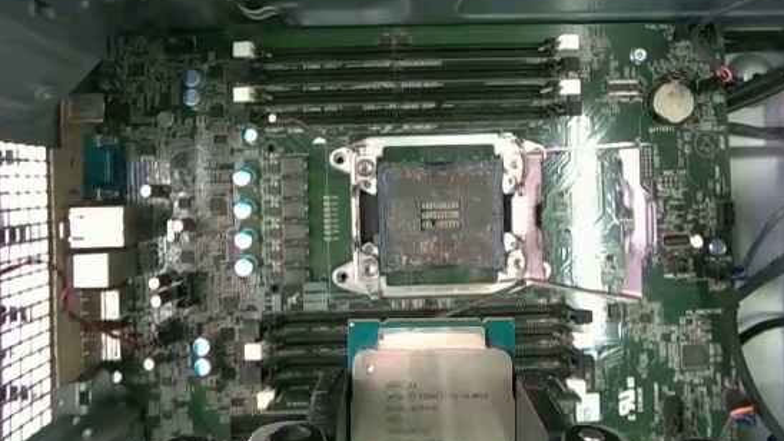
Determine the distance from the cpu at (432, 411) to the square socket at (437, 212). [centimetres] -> 12.8 cm
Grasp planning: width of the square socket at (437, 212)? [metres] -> 0.088 m
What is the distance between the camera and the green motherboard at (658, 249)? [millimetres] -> 275 mm
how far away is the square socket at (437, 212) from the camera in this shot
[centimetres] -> 27.0 cm
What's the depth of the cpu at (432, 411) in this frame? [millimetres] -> 150 mm
